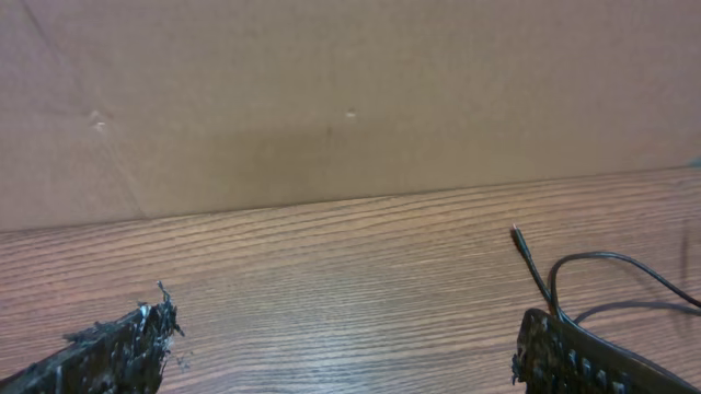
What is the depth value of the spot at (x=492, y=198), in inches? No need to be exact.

approximately 16 in

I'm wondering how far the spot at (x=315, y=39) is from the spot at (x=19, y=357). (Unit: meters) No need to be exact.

approximately 0.33 m

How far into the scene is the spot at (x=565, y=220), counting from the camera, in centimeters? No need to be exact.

approximately 39 cm

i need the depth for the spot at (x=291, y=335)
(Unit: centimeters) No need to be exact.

approximately 29 cm

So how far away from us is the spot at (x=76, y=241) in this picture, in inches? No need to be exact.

approximately 13 in

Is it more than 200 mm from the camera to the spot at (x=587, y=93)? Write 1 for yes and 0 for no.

1

